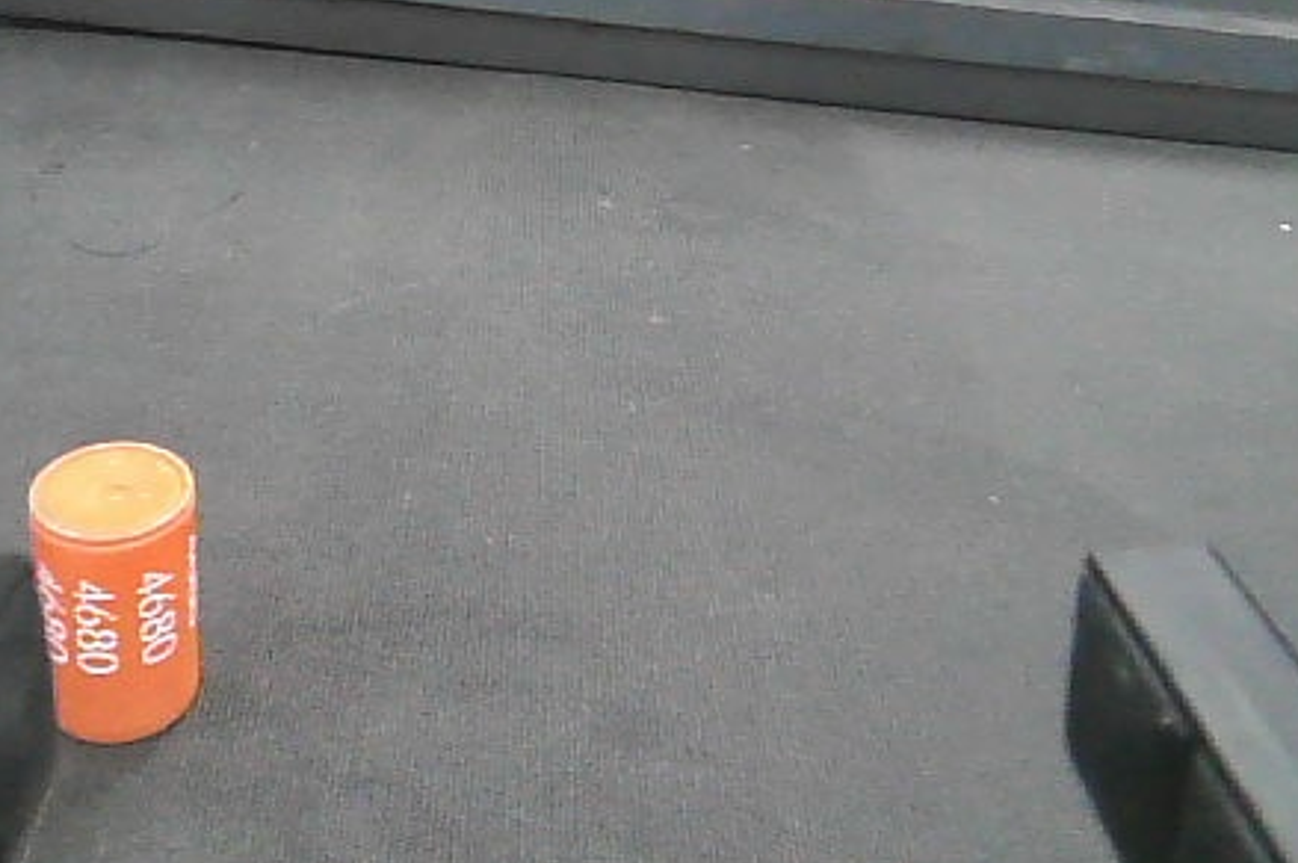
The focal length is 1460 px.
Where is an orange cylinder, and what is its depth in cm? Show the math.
Position in the image: (113, 506)
Edges: (112, 444), (118, 740)
Apparent size = √((118 − 112)² + (740 − 444)²) = 296 px
Real size ≈ 8.8 cm
Depth = focal length × real size ÷ apparent size = 1460 × 8.8 ÷ 296 = 43.4 cm
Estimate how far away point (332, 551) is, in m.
0.532
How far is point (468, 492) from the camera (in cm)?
56.8
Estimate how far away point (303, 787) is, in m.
0.439
